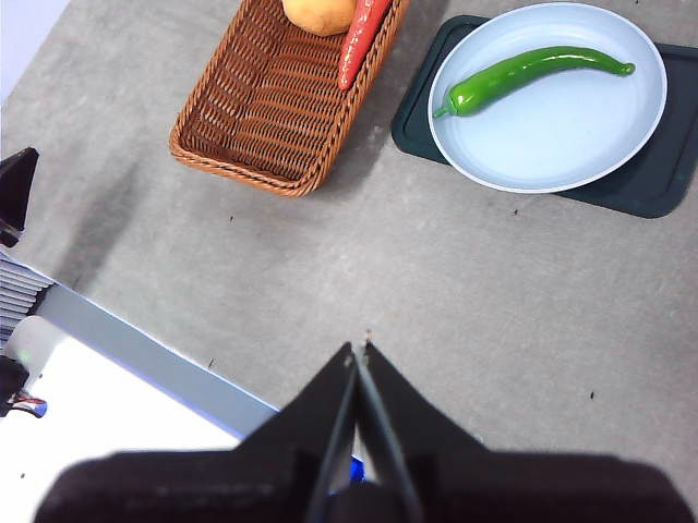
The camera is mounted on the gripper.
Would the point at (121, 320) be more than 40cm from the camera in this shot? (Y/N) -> Y
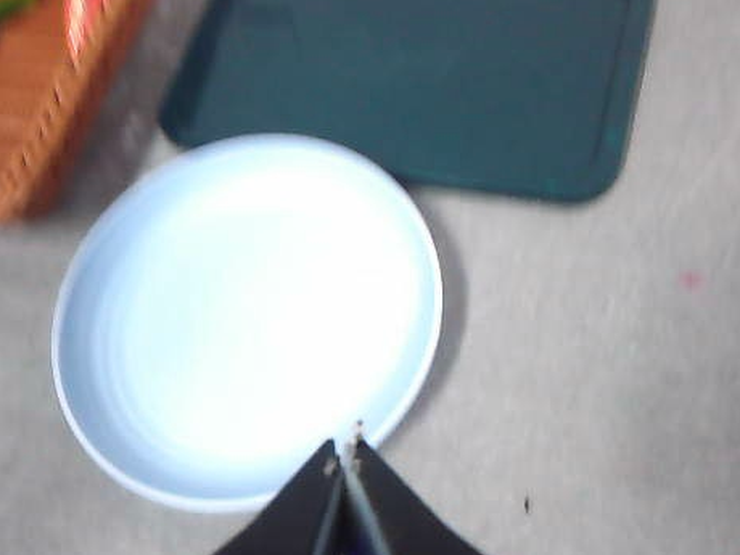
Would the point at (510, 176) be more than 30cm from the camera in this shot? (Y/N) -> Y
